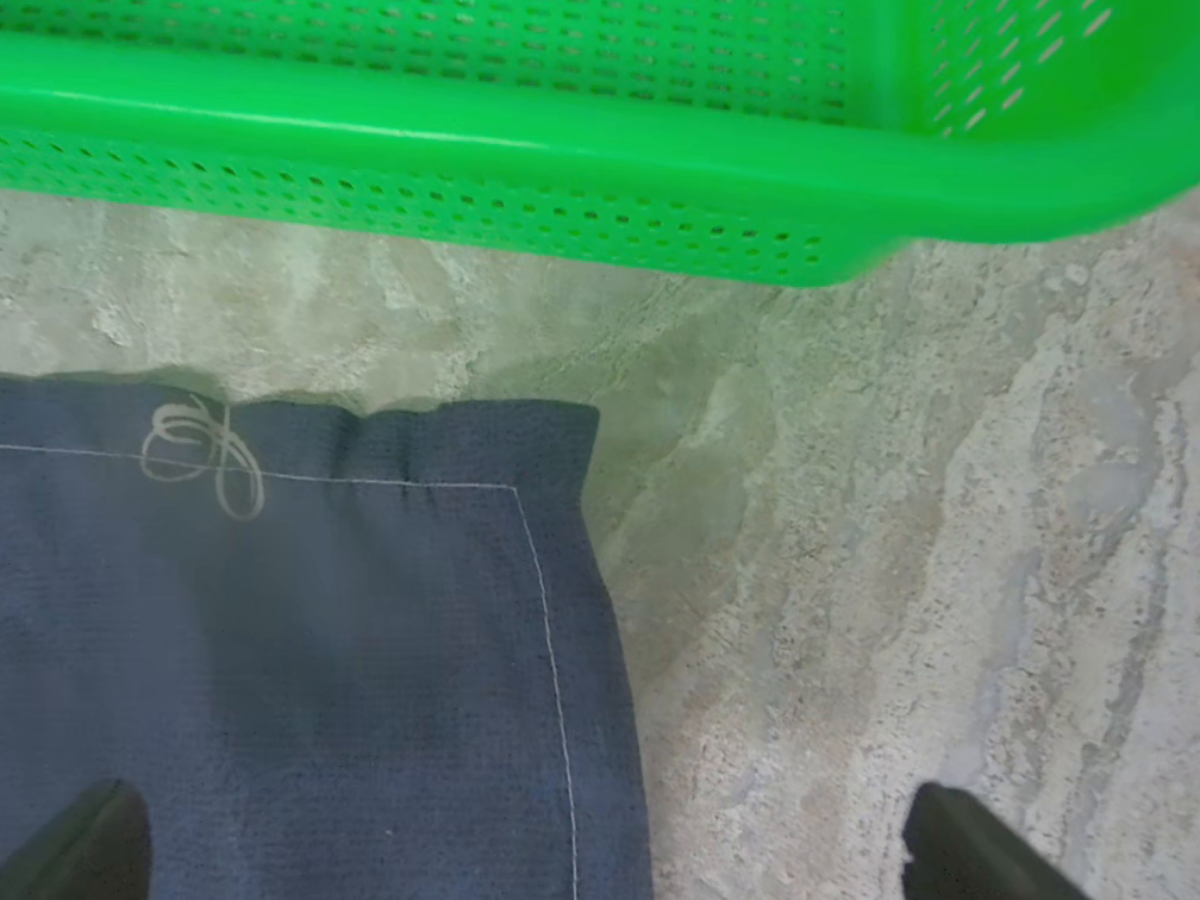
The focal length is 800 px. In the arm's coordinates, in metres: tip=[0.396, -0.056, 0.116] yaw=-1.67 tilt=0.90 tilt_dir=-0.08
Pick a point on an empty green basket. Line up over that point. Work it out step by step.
Empty green basket: at (405, 114)
Going straight down, the gripper lands at: (542, 780)
Offset right in the picture ≈ -0.023 m
Offset up in the picture ≈ 0.095 m
Picture right, in the arm's axes = (cos(yaw), sin(yaw)) = (cos(-1.67), sin(-1.67)) = (-0.099, -0.995)
Picture up, in the arm's axes = (-sin(yaw), cos(yaw)) = (0.995, -0.099)
Move = offset right × picture right + offset up × picture up = -0.023 × (-0.099, -0.995) + 0.095 × (0.995, -0.099) = (0.097, 0.013) m
Target = tip + move = (0.396, -0.056) + (0.097, 0.013) = (0.493, -0.043) m
Length of the move = √(0.097² + 0.013²) = 0.098 m
Already lined up (within 0.02 m)? 0.098 ≥ 0.02, so no
